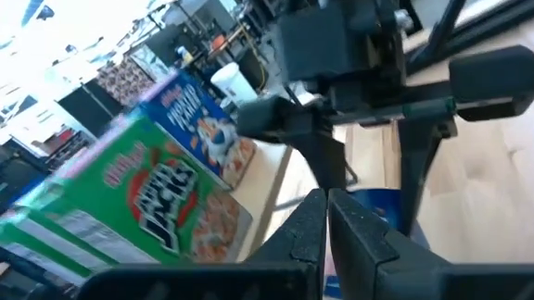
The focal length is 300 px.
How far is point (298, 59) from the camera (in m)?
0.149
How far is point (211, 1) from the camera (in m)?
4.834
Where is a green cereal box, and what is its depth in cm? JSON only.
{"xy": [141, 206], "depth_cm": 18.2}
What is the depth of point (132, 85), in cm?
538.1
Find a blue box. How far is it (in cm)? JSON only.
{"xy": [178, 105], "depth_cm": 29.6}
